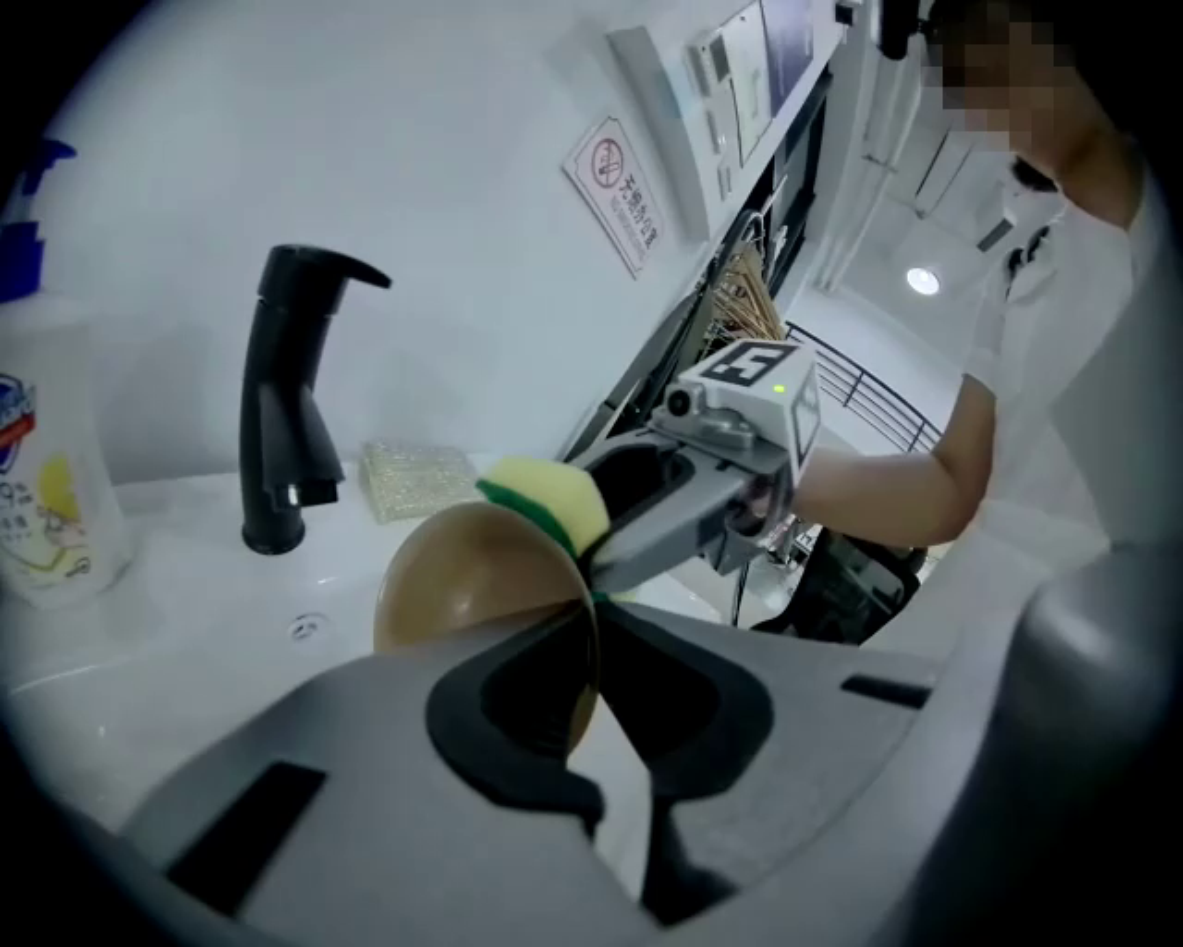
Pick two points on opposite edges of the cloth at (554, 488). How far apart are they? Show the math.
Physical size ≈ 2.7 cm
Opposite edges: (533, 520), (571, 465)
Size in pixels = √((571 − 533)² + (520 − 465)²) = 67 px
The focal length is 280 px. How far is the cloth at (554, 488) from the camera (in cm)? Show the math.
Distance = focal length × physical size / size in pixels = 280 × 2.7 / 67 = 11.3 cm
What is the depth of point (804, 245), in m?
3.442
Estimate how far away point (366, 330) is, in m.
0.190
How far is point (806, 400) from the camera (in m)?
0.136
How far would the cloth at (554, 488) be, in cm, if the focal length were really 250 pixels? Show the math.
Distance = focal length × physical size / size in pixels = 250 × 2.7 / 67 = 10.1 cm
